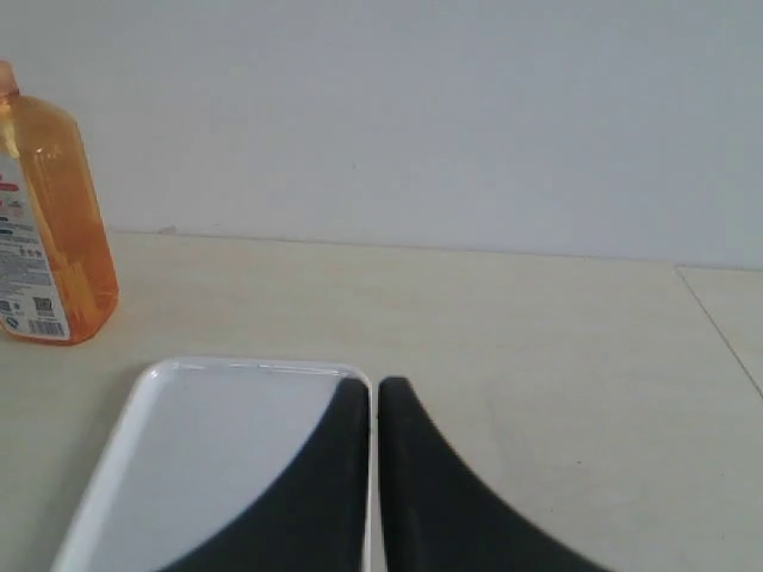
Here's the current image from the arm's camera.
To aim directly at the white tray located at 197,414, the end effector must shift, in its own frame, down.
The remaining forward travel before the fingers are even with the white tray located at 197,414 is 30.1 cm.
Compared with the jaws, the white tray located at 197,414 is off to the left.
